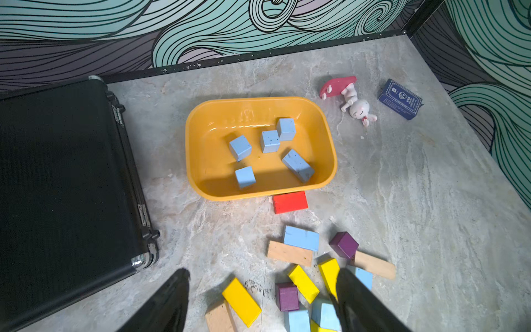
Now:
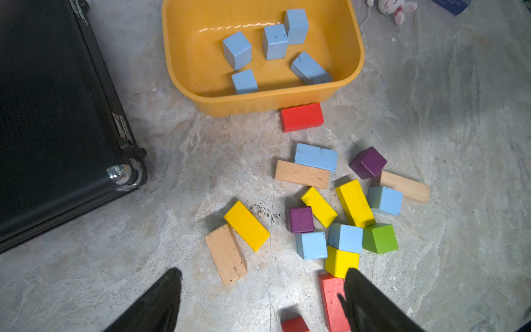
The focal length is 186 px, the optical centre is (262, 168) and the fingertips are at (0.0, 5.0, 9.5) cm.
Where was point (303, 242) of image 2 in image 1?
[290, 319]
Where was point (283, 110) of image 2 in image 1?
[275, 196]
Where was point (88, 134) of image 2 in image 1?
[118, 226]
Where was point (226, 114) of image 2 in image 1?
[228, 200]
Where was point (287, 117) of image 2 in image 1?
[278, 202]
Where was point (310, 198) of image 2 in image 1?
[297, 275]
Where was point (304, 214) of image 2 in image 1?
[291, 293]
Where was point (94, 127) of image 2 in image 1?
[124, 221]
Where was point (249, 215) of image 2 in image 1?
[243, 291]
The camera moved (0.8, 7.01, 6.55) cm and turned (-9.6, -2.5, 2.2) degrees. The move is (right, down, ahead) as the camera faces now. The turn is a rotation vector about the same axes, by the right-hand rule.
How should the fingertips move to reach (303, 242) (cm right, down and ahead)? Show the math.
Same point in image 1: (290, 319)
Lens distortion: small, but non-square pixels can throw off triangulation
Depth: about 22.9 cm
Right of the camera: about 5.1 cm
Down from the camera: about 8.4 cm
From the fingertips = (right, down, depth) - fingertips = (5.1, 8.4, 22.9) - (0.0, 5.0, 9.5) = (5.1, 3.4, 13.4) cm
Between the fingers? no
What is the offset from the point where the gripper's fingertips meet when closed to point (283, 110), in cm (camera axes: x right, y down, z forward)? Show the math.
Same point in image 1: (275, 196)
Lens distortion: small, but non-square pixels can throw off triangulation
Depth: about 27.4 cm
Right of the camera: about 3.2 cm
Down from the camera: about -8.1 cm
From the fingertips = (right, down, depth) - fingertips = (3.2, -8.1, 27.4) - (0.0, 5.0, 9.5) = (3.2, -13.1, 17.9) cm
Between the fingers? no
